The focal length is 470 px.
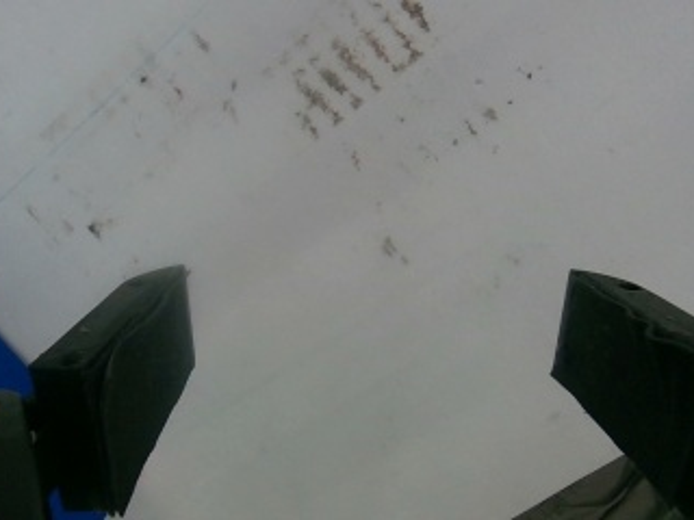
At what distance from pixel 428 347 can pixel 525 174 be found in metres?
0.10

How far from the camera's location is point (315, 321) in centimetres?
23.5

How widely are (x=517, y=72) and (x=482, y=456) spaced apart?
0.19 meters

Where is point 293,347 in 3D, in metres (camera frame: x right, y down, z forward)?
(-0.027, 0.045, 0.238)

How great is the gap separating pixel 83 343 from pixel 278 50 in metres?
0.17

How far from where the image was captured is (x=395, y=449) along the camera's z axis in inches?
9.85

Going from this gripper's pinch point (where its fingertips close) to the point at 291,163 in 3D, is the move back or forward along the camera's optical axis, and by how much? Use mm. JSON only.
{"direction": "forward", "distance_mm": 105}

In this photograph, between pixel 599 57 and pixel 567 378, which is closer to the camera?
pixel 567 378

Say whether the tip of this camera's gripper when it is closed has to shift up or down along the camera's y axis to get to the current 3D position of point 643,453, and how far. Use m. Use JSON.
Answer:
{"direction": "down", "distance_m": 0.024}

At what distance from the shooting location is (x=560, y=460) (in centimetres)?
25.1

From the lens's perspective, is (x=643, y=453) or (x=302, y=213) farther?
(x=302, y=213)

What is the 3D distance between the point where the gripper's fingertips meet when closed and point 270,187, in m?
0.12

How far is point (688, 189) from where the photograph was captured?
221mm

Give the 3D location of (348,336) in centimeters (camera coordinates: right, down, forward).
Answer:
(0.0, 3.9, 23.7)

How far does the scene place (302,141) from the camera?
216 mm

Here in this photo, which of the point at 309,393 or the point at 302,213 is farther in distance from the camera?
the point at 309,393

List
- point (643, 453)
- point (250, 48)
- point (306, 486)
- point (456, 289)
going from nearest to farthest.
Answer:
point (643, 453) → point (250, 48) → point (456, 289) → point (306, 486)

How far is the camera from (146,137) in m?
0.22

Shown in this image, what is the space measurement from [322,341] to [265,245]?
0.183ft

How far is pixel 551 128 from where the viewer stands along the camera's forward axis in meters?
0.21

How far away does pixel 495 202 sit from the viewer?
22.2 centimetres

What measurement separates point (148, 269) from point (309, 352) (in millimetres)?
90

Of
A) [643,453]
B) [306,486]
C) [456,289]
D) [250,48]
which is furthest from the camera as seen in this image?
[306,486]

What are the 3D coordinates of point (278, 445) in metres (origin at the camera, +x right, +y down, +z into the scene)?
(-0.037, 0.100, 0.251)

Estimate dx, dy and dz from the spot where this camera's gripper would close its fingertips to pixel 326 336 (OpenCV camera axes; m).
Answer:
(-0.015, 0.031, 0.123)

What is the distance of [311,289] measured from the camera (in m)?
0.23

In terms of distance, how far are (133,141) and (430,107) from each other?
5.45 inches
